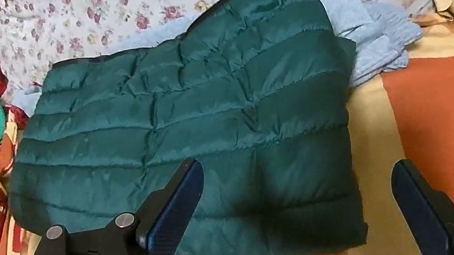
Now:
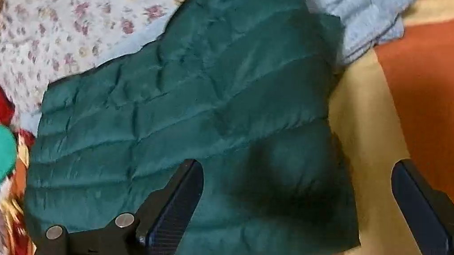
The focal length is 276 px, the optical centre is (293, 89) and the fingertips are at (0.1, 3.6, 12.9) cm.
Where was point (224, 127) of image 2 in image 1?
[252, 124]
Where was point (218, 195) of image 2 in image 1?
[241, 185]
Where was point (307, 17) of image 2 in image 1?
[331, 37]
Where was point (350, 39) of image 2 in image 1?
[361, 64]
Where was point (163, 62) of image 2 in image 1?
[185, 60]
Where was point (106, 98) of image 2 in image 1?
[121, 86]
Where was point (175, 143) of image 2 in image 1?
[198, 135]
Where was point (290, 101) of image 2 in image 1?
[318, 107]
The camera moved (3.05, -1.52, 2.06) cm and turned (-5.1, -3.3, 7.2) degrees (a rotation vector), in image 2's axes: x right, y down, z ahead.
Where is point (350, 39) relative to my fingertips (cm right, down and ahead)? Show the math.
Match in image 1: (361, 64)
Lens distortion: small
Without the rotation = (361, 64) rotated by (5.1, 3.3, -7.2) degrees = (374, 29)
Shift in x = 374 - 350 = 24 px
Pixels from centre = 374 - 293 = 81 px
Depth = (focal length * move right - pixels from centre * move ahead) / shift = (276 * 3.05 - 81 * 2.06) / 24 = (841.8 - 166.86) / 24 = 674.94 / 24 = 28.1 cm
Right of the camera ~ 5.9 cm
Down from the camera ~ -5.3 cm
From the fingertips = (right, down, depth) - fingertips = (5.9, -5.3, 28.1) - (0.1, 3.6, 12.9) = (5.8, -8.9, 15.2) cm
If I closed now, would that point be between the fingertips? no
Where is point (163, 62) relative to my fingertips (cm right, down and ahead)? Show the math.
Match in image 1: (185, 60)
Lens distortion: too large to triangulate
Depth by eye ~ 25.1 cm
Right of the camera ~ -12.8 cm
Down from the camera ~ -2.8 cm
From the fingertips = (right, down, depth) - fingertips = (-12.8, -2.8, 25.1) - (0.1, 3.6, 12.9) = (-12.9, -6.4, 12.2) cm
If I closed now, would that point be between the fingertips? no
